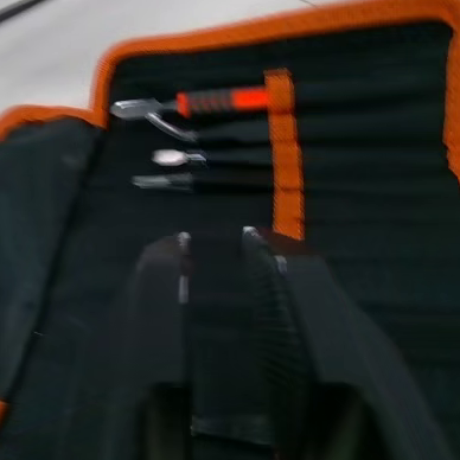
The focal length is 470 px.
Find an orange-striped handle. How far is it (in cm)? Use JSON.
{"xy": [224, 101], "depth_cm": 20.8}
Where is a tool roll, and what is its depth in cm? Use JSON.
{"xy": [32, 312], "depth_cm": 16.6}
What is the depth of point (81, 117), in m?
0.23
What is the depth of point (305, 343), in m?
0.06
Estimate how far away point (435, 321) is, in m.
0.14
